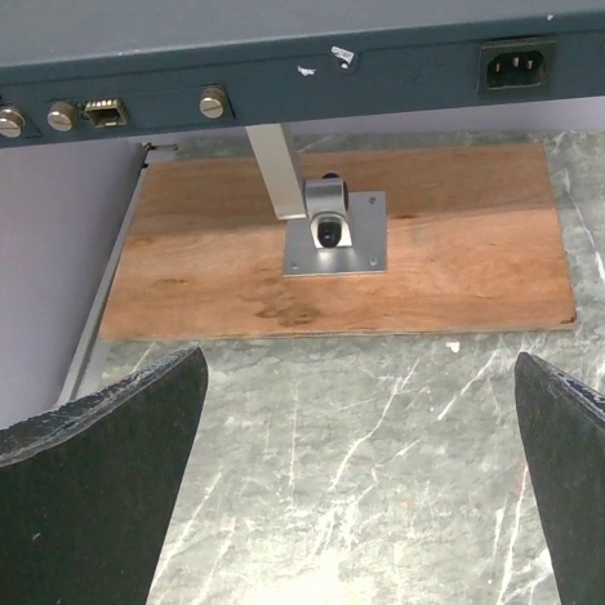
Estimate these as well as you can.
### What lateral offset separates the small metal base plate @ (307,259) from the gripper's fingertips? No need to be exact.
7 cm left.

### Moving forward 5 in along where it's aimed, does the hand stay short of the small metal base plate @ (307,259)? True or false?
True.

